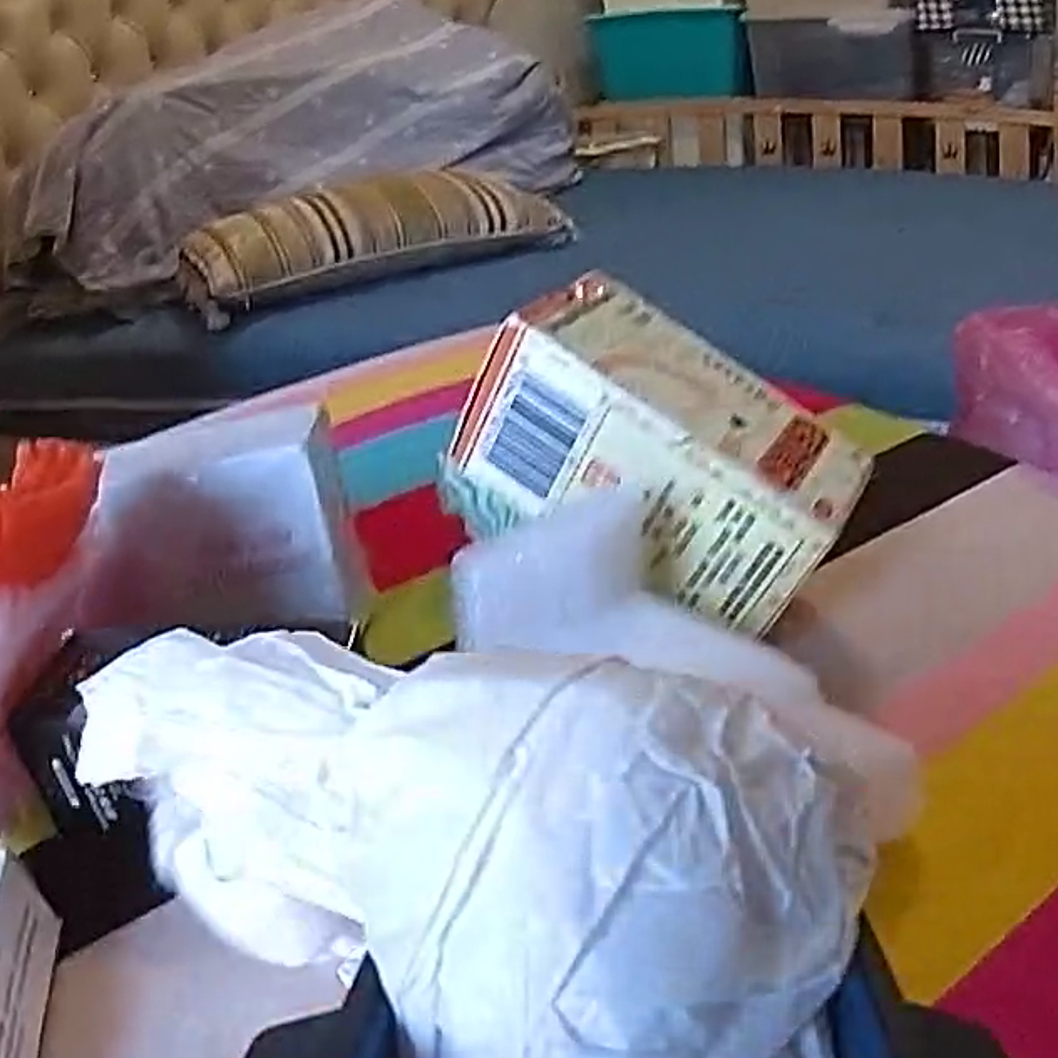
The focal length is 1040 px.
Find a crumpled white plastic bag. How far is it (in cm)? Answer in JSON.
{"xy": [598, 904], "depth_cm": 9.2}
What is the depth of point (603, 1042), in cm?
9.1
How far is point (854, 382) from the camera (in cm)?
93.8
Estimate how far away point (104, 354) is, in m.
1.410
